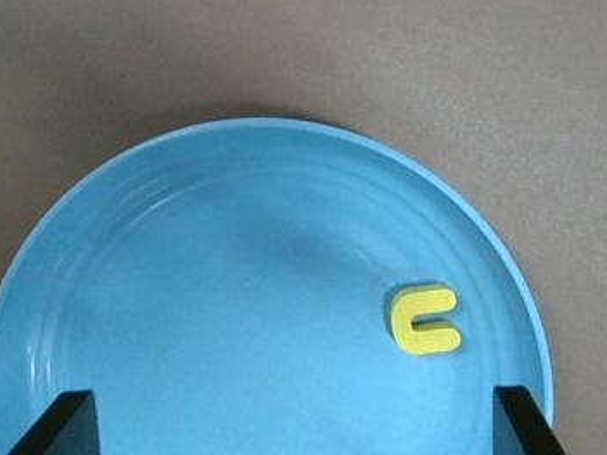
In the end effector's frame, where vertically is the blue plate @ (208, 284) compared with the gripper's line of pointing?
I'd say 0.002 meters up.
Estimate the left/right move needed to align the gripper with the blue plate.
Around 0.037 meters to the left.
Question for the scene: gripper goes 0.06 meters ahead in its facing direction — is the blue plate still beyond it? Reply YES or NO.
YES
